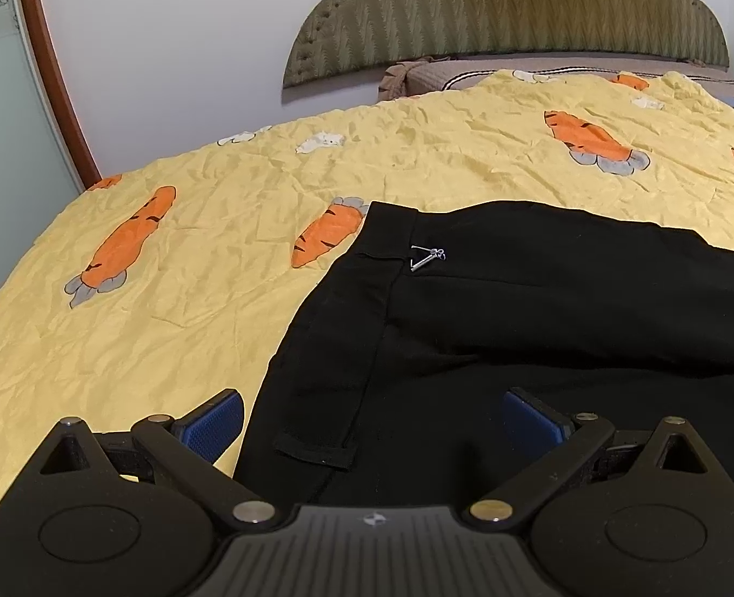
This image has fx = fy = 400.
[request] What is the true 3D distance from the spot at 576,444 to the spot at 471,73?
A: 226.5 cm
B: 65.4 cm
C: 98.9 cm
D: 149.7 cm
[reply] C: 98.9 cm
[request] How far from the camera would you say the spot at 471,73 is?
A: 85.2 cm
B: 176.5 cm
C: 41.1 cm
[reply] A: 85.2 cm
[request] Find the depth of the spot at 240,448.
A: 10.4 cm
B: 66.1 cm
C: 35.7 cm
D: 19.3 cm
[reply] D: 19.3 cm
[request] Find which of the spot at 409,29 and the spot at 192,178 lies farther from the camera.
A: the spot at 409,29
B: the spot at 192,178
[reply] A: the spot at 409,29
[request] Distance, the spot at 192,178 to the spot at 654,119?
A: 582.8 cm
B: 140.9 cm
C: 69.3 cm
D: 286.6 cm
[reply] C: 69.3 cm
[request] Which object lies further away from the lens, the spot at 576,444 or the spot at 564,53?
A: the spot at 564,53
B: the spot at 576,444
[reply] A: the spot at 564,53
